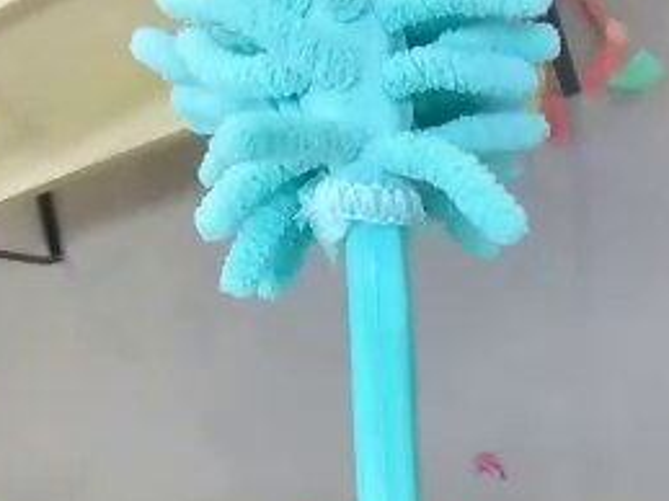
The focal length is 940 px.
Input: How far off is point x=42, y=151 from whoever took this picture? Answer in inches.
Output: 20.2 in
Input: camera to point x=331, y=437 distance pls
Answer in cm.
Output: 62.0 cm
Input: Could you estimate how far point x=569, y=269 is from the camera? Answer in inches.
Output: 22.8 in
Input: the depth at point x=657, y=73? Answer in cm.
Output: 56.8 cm
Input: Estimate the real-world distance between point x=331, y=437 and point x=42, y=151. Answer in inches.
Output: 10.5 in
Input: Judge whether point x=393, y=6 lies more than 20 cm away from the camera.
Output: no
